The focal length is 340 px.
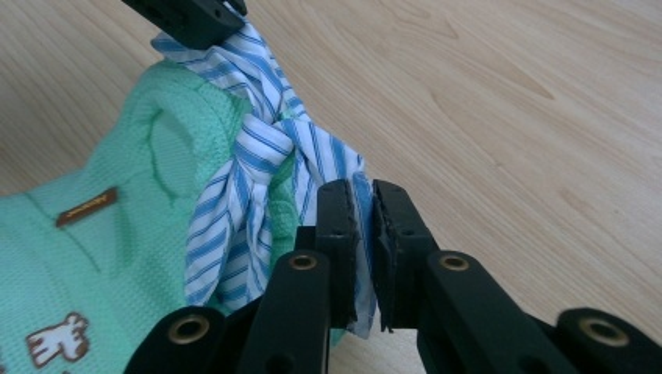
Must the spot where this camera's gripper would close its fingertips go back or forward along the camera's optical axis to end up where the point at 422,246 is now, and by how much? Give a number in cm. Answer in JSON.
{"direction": "back", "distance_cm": 3.9}

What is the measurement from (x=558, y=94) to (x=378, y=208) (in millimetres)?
190

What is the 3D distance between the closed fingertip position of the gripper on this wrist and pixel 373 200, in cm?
2.1

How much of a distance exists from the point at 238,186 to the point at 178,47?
6.0cm

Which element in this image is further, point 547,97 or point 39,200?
point 547,97

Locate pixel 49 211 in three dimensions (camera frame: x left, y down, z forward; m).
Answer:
(0.143, 0.013, 0.172)

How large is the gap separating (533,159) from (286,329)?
189 millimetres

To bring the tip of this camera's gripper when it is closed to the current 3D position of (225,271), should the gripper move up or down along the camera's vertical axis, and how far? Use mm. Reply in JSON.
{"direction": "down", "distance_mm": 24}

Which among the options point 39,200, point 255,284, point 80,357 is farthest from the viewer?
point 39,200

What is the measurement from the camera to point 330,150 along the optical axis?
92mm

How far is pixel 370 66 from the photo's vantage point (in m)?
0.22

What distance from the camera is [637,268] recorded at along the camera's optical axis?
0.555 feet

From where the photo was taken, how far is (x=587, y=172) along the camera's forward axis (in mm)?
190

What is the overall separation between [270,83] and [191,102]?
3.1 cm

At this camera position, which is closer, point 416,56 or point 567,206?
point 567,206

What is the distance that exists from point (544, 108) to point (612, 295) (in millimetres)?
110

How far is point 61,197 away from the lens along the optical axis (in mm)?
175

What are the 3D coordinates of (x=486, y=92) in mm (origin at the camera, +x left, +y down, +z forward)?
(-97, -58, 210)

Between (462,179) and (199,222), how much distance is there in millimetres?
140

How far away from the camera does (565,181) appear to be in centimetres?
18.7

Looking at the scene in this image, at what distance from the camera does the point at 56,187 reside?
178mm

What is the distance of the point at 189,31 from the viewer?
4.83 inches

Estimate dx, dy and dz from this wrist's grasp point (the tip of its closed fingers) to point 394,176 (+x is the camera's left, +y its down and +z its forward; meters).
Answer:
(-0.026, -0.012, 0.075)

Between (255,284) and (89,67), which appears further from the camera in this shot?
(89,67)

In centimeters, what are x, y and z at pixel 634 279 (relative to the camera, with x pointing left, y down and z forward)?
(-15.1, 4.6, 16.7)

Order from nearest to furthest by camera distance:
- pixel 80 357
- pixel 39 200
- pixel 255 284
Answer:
pixel 255 284, pixel 80 357, pixel 39 200

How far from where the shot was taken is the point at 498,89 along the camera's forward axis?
0.692 ft
